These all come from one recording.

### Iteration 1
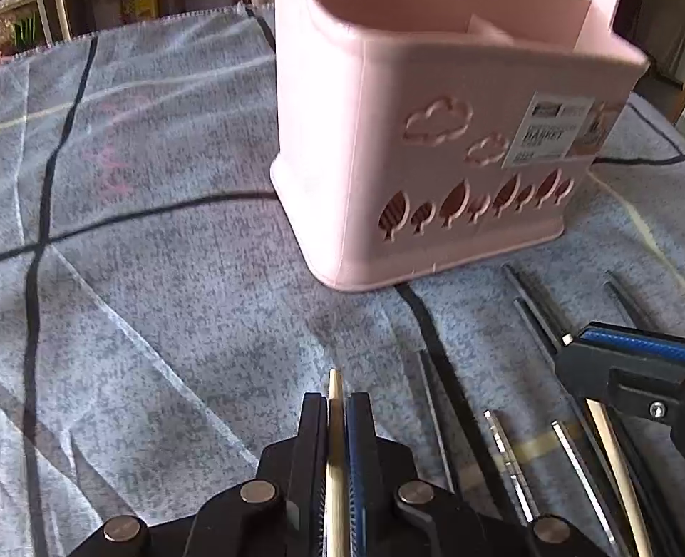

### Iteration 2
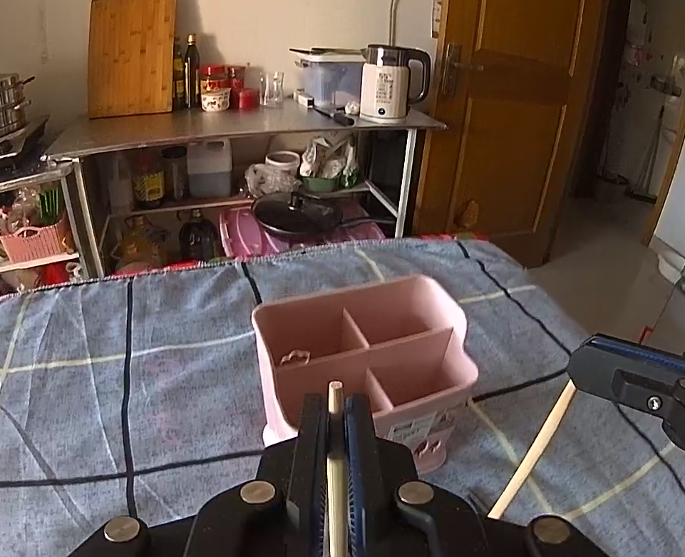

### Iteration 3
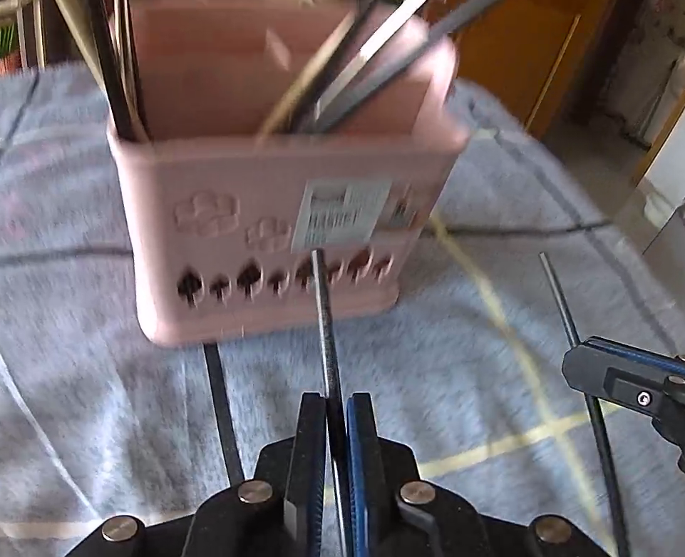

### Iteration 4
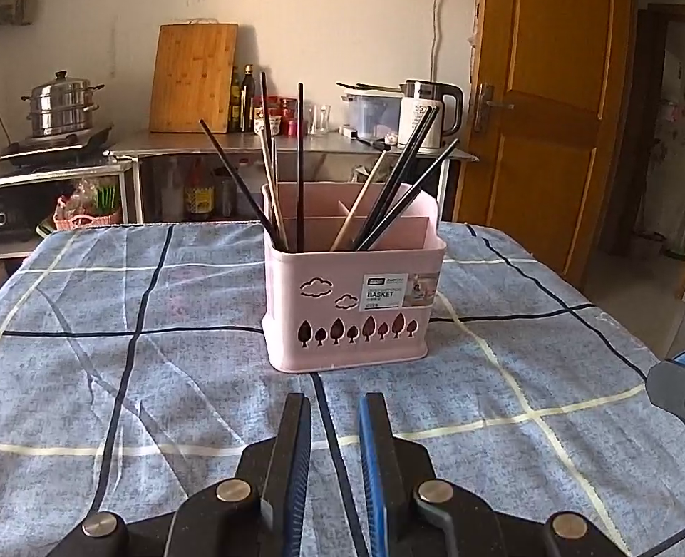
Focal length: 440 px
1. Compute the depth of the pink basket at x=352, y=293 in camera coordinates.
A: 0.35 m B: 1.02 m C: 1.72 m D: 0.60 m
A
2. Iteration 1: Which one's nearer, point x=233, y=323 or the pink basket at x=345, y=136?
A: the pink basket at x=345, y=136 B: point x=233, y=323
A
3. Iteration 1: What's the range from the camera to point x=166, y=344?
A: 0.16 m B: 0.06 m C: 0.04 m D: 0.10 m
A
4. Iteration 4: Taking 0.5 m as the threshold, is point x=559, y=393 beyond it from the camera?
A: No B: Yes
A
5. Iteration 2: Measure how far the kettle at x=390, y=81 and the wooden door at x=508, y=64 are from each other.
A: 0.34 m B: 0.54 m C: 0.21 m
B
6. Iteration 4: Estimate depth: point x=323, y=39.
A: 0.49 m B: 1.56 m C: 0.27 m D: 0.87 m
B
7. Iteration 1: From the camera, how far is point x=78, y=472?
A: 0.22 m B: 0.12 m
B
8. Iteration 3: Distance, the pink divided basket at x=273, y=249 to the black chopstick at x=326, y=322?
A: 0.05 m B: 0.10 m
A
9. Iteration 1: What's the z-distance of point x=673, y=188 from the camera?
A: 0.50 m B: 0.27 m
B
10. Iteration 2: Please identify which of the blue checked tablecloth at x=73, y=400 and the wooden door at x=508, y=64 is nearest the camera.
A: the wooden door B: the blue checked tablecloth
B
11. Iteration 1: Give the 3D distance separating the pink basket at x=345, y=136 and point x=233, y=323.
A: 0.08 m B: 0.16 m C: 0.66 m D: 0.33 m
A
